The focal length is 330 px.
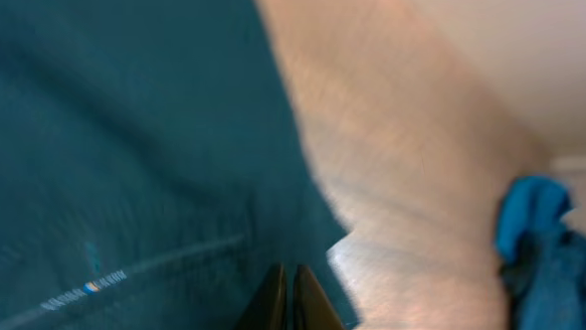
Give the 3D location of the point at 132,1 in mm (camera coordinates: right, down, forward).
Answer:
(-88, -90, 177)

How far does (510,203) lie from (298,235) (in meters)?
0.406

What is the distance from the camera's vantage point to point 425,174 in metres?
0.353

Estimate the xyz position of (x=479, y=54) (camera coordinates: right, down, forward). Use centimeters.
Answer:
(24.5, -14.4, 42.4)

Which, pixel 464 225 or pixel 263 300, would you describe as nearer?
pixel 263 300

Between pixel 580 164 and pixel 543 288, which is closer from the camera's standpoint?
pixel 543 288

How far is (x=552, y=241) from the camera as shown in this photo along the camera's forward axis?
20.13 inches

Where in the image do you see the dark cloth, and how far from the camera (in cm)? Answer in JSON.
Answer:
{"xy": [122, 134], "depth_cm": 17.2}

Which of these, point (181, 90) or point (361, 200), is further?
point (361, 200)

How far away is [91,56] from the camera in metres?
0.164

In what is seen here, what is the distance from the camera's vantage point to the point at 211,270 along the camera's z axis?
19.2cm

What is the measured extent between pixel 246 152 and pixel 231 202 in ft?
0.113

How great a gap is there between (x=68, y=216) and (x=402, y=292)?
27.2 centimetres

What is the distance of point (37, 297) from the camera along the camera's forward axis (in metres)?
0.141

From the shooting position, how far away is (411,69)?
0.358m

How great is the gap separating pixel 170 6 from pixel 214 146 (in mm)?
86

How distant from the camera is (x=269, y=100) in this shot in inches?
9.02

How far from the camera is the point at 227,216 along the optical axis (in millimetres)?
203
